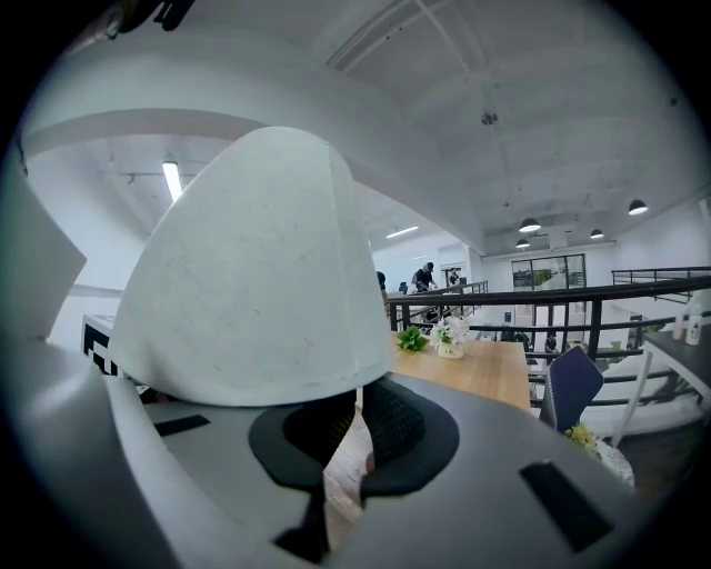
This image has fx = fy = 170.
1. In this photo, does the point at (477,298) lie less than 1.9 ft from the point the shot was taken from? Return a boolean.
False
2. which is nearer, the point at (453,155) or the point at (384,193)
point at (384,193)
3. Estimate depth: the point at (476,183). In feet, please. A rough figure will do. Digits only.
11
4. Taking depth into account, what's the distance between the point at (437,181) and the point at (384,193)? In feet, please. A rough figure will do. Digits only.
4
